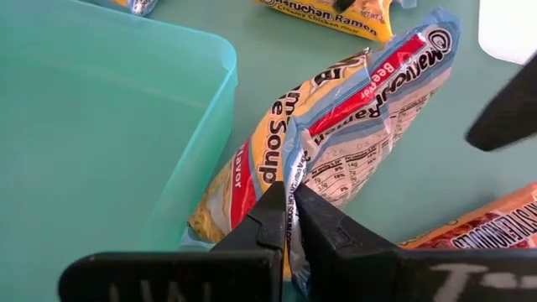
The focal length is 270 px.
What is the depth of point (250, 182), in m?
0.10
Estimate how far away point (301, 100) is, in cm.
9.9
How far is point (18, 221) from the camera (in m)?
0.17
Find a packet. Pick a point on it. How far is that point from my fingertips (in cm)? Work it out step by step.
Where the fingertips would meet: pixel (294, 198), depth ~ 10.9 cm
Packet: pixel (332, 126), depth ~ 9.4 cm
Ahead = object depth - fingertip depth = 9.4 - 10.9 = -1.5 cm
Right of the fingertips ~ 1.2 cm
Down from the fingertips ~ -2.7 cm
Straight-line distance = sqrt(ahead**2 + right**2 + down**2) = sqrt((-1.5)**2 + 1.2**2 + (-2.7)**2) = 3.3 cm
